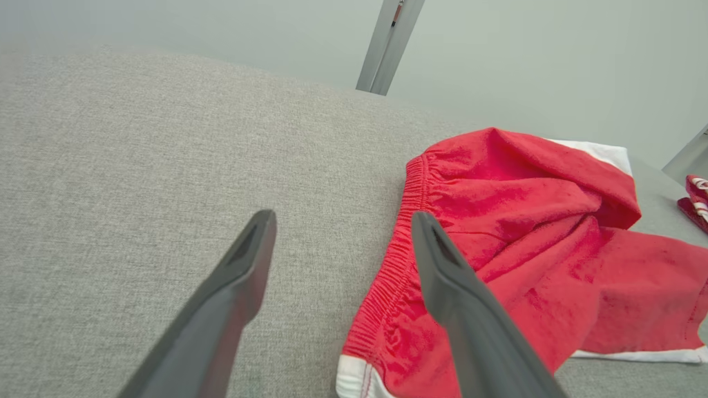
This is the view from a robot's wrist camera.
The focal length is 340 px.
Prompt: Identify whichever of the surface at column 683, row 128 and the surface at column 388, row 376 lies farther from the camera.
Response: the surface at column 683, row 128

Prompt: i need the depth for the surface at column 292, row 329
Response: ~17.4 centimeters

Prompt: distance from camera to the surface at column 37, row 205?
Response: ~17.6 centimeters

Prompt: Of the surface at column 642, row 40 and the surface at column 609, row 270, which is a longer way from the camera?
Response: the surface at column 642, row 40

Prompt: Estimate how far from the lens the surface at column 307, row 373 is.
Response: ~16.2 centimeters

